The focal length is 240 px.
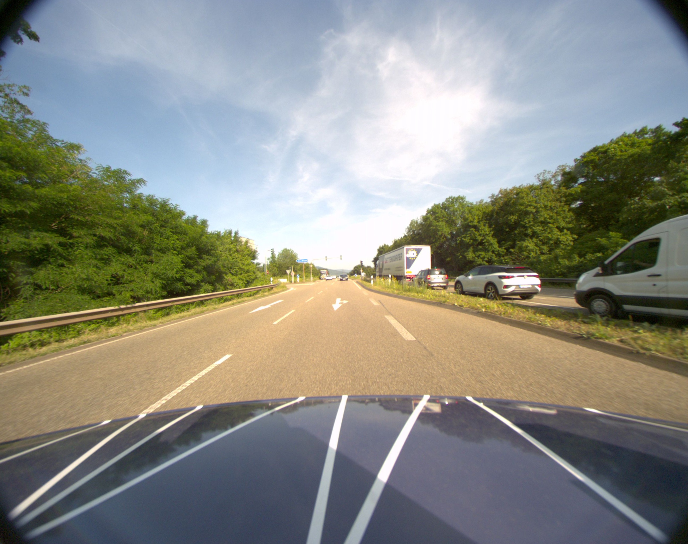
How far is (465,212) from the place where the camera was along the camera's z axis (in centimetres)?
4420

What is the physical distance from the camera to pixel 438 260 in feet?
181

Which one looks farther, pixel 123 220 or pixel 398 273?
pixel 398 273

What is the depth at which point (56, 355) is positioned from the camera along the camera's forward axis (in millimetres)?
5454

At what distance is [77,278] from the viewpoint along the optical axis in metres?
8.34

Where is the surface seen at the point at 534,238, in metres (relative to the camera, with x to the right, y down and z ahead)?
(26.06, -4.95, 33.21)

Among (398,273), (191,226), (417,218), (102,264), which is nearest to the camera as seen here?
(102,264)

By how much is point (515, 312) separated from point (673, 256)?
11.2 ft

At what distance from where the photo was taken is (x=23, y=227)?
916 centimetres

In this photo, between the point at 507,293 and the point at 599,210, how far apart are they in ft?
122

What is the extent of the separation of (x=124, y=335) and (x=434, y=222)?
44.7 m

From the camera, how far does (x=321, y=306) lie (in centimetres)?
1216

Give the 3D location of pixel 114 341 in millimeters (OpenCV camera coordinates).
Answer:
(-6359, 1824, 6655)

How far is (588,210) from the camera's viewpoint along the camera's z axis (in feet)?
121

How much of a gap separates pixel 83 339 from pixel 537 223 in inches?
1877

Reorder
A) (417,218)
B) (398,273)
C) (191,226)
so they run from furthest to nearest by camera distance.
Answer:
(417,218) > (398,273) > (191,226)

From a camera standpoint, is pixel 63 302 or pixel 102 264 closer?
pixel 63 302

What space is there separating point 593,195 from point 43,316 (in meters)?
49.4

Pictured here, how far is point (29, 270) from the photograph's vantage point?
10.4 metres

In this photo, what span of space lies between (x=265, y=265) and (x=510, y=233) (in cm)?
3831

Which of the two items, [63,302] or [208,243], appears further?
[208,243]

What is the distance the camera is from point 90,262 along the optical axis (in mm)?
11098

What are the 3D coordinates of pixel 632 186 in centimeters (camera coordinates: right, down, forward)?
(3461, -1055, 2910)
